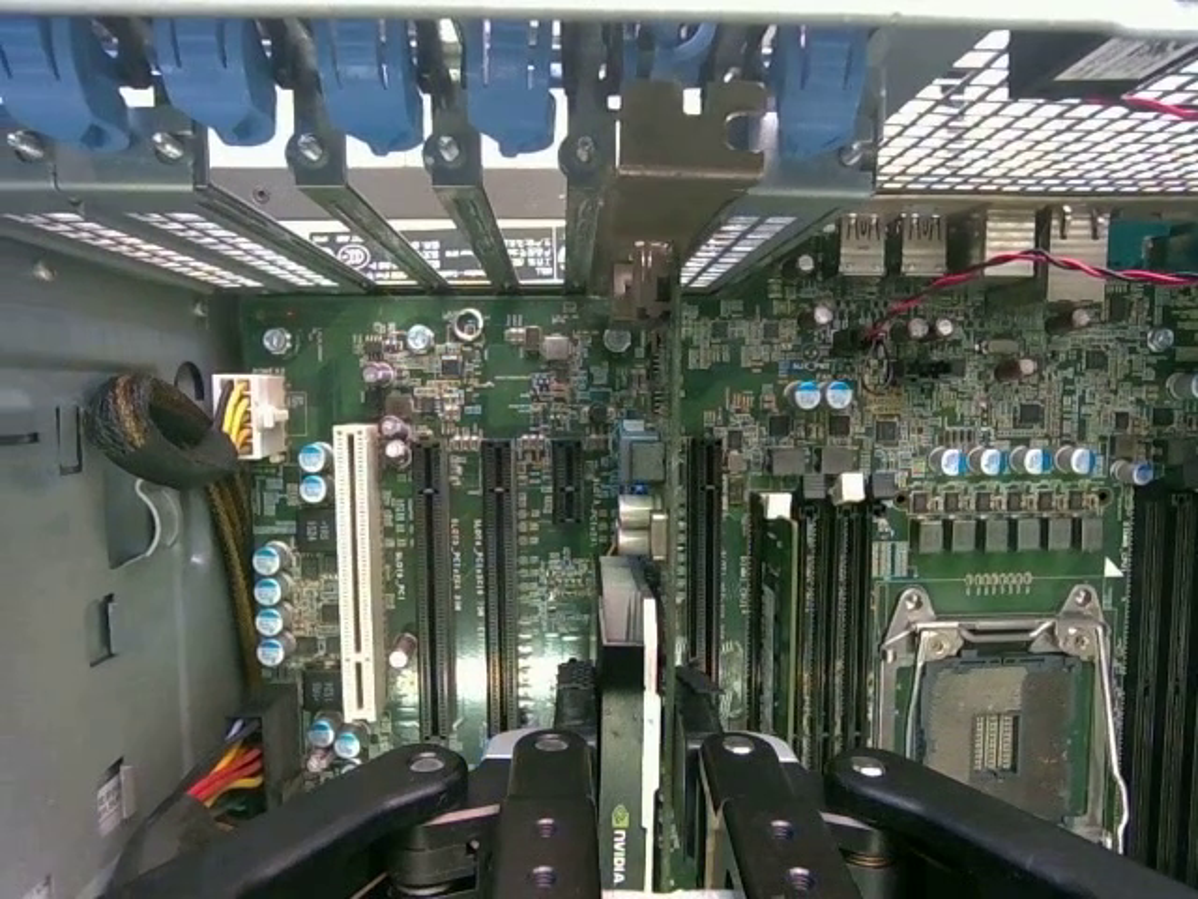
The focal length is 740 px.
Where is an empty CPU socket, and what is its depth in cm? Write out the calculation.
Position in the image: (993, 722)
Opposite edges: (917, 728), (1089, 740)
Size in the image = sqrt((1089 - 917)^2 + (740 - 728)^2) = 172 px
True size: about 5.8 cm
Depth = focal length * true size / size in the image = 740 * 5.8 / 172 = 25.0 cm
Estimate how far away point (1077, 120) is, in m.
0.130
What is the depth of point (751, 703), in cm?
22.9
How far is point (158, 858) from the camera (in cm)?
16.3
